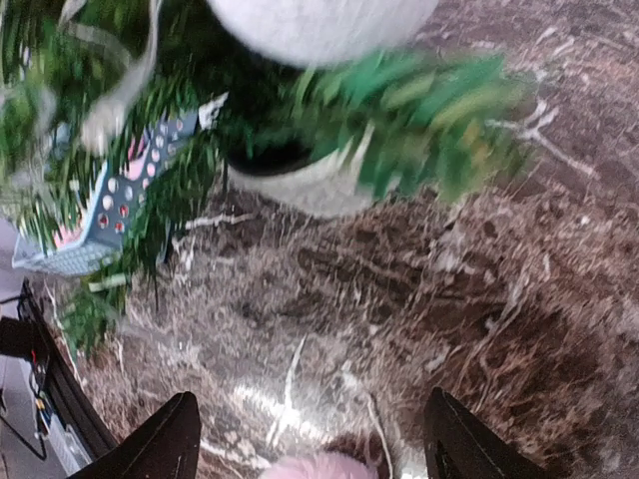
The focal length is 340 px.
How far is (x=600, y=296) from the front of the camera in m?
0.119

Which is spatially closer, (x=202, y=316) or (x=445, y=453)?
(x=445, y=453)

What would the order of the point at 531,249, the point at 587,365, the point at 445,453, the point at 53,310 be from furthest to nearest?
1. the point at 53,310
2. the point at 531,249
3. the point at 587,365
4. the point at 445,453

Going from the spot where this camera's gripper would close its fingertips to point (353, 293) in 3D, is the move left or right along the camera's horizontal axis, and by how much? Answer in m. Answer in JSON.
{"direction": "right", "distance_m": 0.024}

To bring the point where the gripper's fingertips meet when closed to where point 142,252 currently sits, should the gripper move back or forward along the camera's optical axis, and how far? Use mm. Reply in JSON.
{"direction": "forward", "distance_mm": 21}

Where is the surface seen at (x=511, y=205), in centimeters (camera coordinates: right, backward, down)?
(10.4, -15.6, -1.8)

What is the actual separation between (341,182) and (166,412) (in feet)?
0.400

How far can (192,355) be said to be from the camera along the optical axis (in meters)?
0.231

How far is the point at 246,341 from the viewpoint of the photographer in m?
0.212

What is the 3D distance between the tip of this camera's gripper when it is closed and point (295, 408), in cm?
9.8

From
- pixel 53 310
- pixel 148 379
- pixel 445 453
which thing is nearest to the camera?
pixel 445 453

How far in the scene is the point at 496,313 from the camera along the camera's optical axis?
144 millimetres

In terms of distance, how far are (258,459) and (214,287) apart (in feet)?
0.406

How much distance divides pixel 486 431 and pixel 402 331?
0.099 metres

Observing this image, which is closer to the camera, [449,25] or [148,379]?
[449,25]

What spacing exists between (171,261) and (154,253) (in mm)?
167

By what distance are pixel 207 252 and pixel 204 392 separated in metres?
0.105

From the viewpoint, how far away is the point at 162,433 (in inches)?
2.77

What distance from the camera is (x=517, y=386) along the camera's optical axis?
12.8 centimetres

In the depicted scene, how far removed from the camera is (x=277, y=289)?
0.212 meters

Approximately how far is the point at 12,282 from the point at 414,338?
764 mm

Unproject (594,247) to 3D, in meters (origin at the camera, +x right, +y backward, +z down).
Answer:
(0.139, -0.127, 0.004)

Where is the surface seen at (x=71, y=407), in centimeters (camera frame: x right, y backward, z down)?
(-28.6, -30.6, 20.1)

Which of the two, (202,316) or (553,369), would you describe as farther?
(202,316)

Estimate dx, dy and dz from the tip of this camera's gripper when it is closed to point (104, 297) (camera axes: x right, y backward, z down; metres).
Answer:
(-0.071, -0.008, -0.032)

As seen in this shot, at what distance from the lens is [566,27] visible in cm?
15.9

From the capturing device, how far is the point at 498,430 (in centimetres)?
12.5
